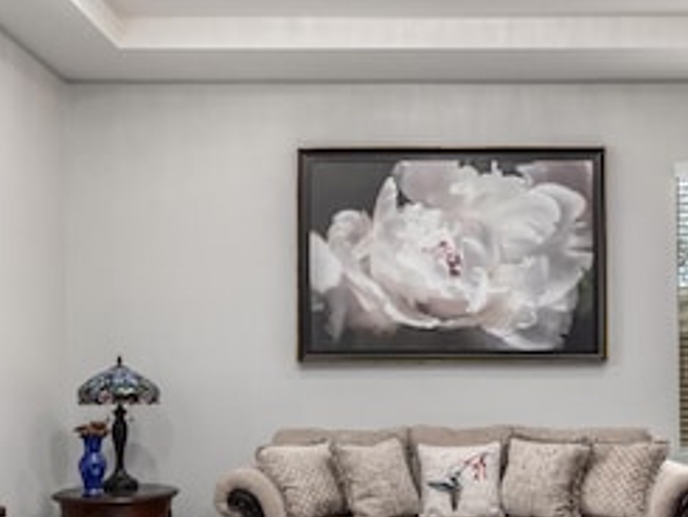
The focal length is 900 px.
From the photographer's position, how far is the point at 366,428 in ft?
16.7

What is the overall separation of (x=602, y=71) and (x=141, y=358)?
3.05 m

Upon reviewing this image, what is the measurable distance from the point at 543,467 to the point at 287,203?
6.92 ft

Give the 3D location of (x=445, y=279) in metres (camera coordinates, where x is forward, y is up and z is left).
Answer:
(5.10, -0.13, -0.58)

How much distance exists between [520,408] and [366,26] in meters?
2.21

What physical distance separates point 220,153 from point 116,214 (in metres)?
0.69

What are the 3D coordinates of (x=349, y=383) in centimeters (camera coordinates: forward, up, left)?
(515, -72, -4)

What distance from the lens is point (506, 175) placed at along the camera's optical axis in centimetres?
515

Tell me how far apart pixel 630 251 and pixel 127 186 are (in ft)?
9.53

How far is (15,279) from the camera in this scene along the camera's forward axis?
189 inches

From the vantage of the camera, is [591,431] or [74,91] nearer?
[591,431]

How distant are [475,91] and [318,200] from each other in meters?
1.10

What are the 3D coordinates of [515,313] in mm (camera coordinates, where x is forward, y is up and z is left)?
(5030, -312, -975)

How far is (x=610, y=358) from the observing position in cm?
500

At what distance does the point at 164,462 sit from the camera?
5.19 meters

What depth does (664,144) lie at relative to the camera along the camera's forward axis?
514 centimetres

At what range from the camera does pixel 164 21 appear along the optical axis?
4987mm

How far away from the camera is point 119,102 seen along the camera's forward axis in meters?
5.51

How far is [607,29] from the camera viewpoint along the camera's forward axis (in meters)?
4.72
